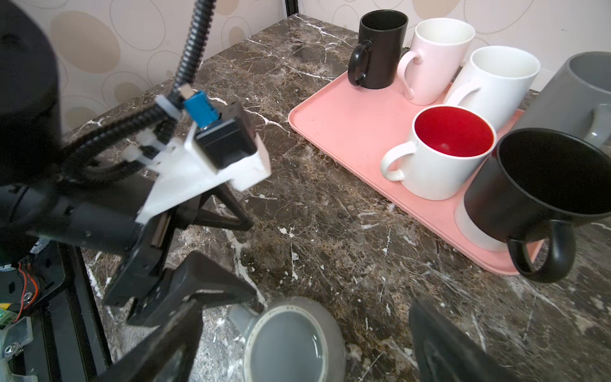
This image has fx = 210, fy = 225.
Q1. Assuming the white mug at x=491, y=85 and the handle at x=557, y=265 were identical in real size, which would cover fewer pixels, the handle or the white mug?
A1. The white mug.

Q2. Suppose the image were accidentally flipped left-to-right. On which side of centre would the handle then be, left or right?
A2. Left.

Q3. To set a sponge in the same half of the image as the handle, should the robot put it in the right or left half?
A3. Right.

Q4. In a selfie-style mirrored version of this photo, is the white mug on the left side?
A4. Yes.

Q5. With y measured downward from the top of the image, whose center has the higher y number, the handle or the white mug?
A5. The handle.

